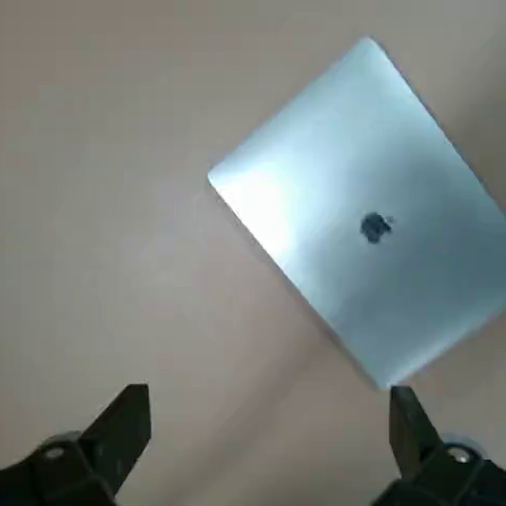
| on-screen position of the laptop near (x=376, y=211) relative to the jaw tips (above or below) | above |
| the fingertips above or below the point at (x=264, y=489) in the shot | above |
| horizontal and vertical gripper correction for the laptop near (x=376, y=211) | 8.9 centimeters right and 6.5 centimeters up |
